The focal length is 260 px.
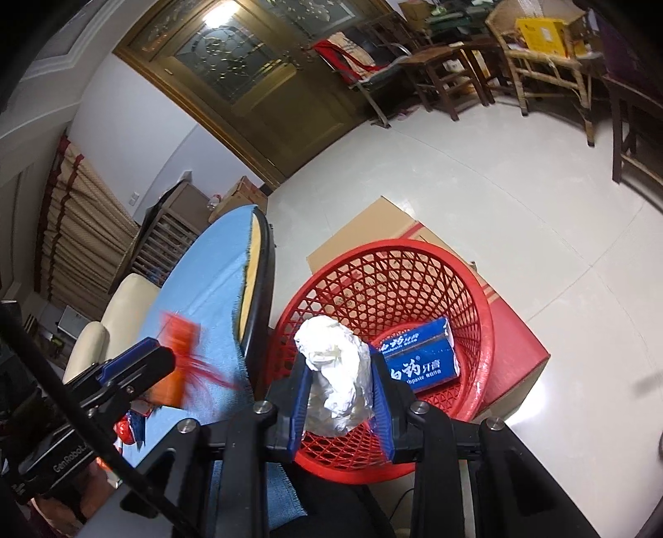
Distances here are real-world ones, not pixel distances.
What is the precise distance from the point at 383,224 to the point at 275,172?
2.454 meters

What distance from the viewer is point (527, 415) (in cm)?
42.3

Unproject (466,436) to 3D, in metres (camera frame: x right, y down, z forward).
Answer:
(0.041, 0.046, 0.062)

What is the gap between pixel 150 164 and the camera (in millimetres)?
1987

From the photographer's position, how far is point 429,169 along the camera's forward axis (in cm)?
124.1

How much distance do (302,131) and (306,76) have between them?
0.630 m

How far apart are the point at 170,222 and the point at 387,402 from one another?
2.445 m

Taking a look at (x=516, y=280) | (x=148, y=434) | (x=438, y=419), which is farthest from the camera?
(x=516, y=280)

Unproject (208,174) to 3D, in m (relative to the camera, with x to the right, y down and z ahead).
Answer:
(-1.381, -1.249, 2.301)

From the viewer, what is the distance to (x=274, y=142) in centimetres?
229.6

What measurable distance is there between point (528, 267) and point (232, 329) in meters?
0.862

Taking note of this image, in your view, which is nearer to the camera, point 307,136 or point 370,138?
point 370,138

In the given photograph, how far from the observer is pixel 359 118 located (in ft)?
7.381

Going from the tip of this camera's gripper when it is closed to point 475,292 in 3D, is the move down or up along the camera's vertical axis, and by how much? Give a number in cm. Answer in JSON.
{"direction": "up", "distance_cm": 3.4}

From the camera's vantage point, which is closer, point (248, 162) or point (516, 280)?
point (516, 280)

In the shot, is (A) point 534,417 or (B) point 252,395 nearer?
(B) point 252,395

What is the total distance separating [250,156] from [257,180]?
296 millimetres

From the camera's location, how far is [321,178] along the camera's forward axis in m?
2.034

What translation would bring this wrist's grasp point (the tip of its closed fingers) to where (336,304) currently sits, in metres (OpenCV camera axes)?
(0.000, -0.017, 0.209)

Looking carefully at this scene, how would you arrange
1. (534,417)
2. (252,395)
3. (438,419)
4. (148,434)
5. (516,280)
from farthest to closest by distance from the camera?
(516,280) → (534,417) → (148,434) → (252,395) → (438,419)

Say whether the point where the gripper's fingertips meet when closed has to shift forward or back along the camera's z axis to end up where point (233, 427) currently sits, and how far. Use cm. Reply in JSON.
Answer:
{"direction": "back", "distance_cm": 6.8}

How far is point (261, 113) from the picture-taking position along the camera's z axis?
2.034 m

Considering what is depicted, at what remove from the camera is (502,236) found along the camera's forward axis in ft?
2.572

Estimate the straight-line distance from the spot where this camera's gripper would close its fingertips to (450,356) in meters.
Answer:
0.178

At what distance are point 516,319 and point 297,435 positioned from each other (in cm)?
31.2

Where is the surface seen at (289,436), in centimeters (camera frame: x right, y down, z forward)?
(-1.3, 4.2, 6.3)

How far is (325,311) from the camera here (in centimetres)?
33.7
